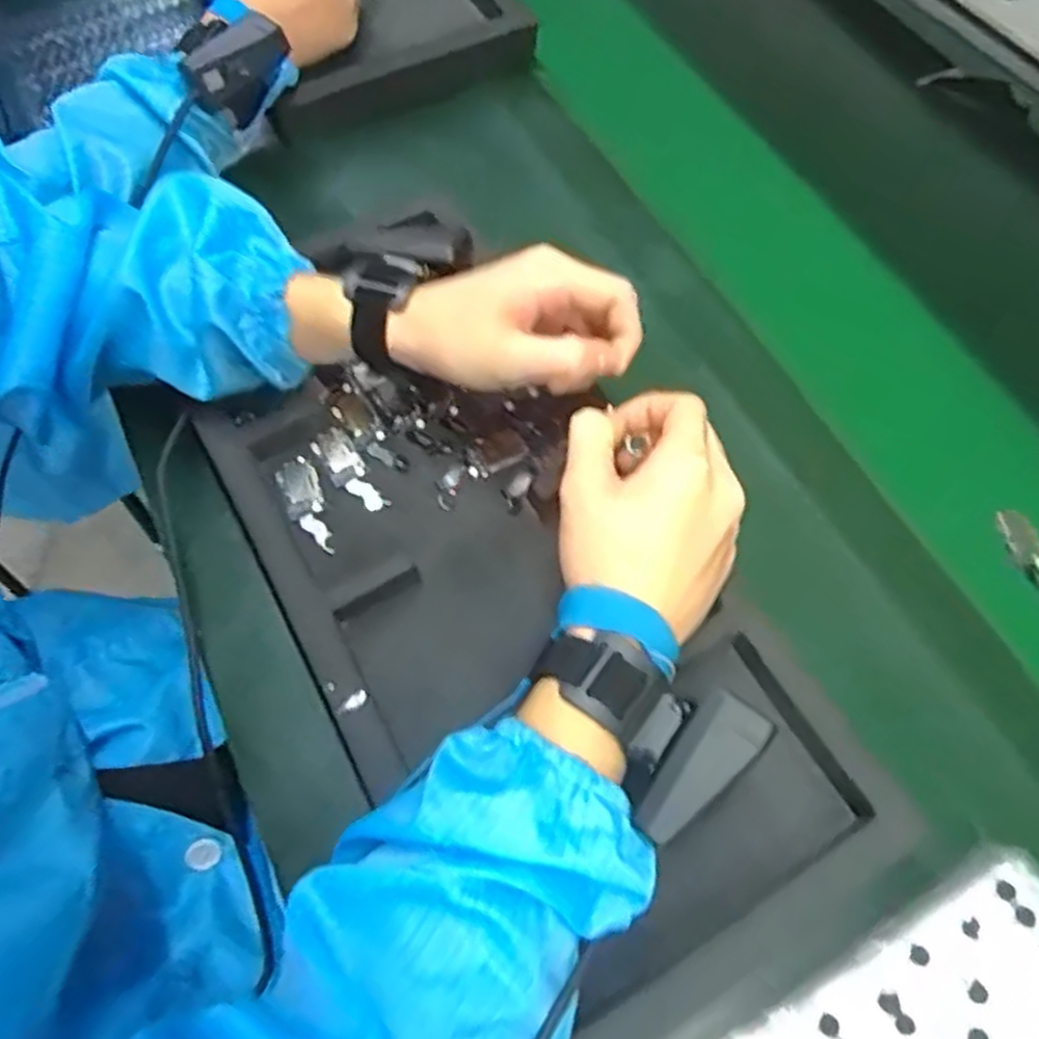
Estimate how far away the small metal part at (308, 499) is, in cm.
46.0
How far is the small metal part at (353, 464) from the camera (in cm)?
47.1
